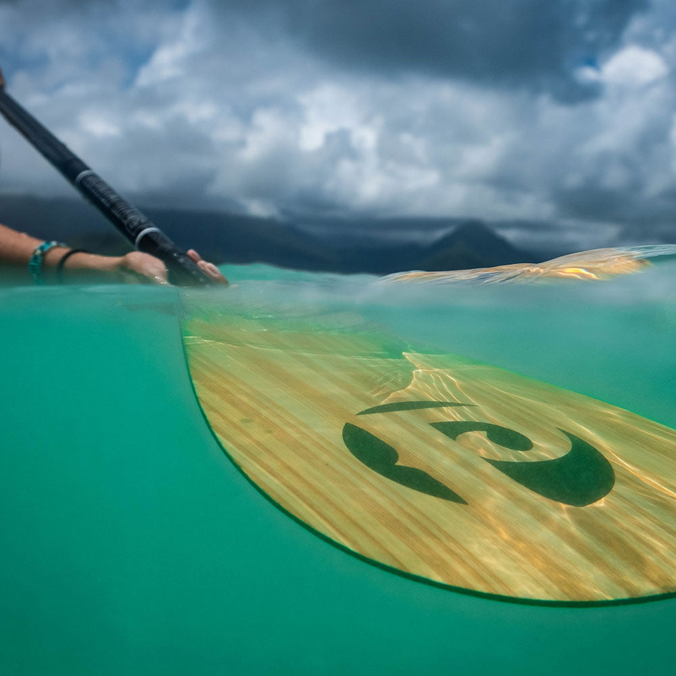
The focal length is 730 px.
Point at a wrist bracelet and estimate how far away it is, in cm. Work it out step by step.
Pixel: (39, 259)
Opposite edges: (32, 276), (53, 240)
Size in the image = √((53 - 32)² + (276 - 240)²) = 42 px
Real size ≈ 6.3 cm
Distance from the camera = focal length × real size / size in the image = 730 × 6.3 / 42 = 109.5 cm
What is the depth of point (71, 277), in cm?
110.7
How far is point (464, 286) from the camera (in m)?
1.011
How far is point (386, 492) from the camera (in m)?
0.588
